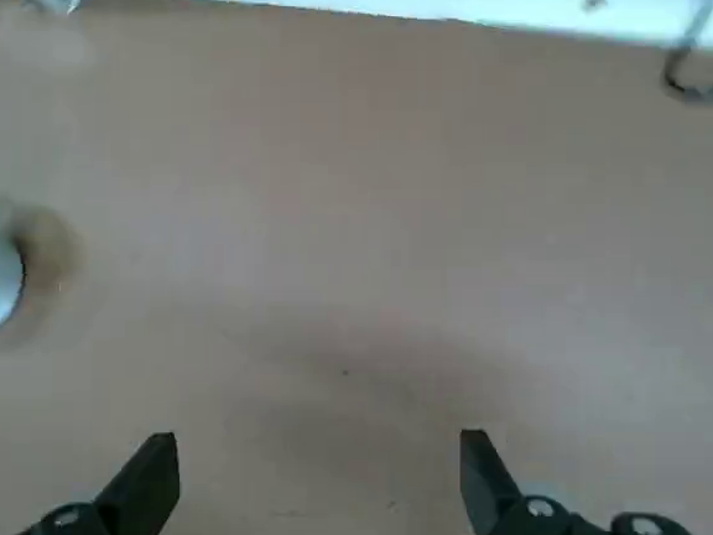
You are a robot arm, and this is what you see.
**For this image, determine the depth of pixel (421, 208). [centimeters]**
38.1 centimeters

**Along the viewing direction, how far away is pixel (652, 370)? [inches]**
12.5 inches

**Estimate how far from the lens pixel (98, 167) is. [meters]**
0.485 meters

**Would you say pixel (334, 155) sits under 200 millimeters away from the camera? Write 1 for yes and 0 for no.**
0

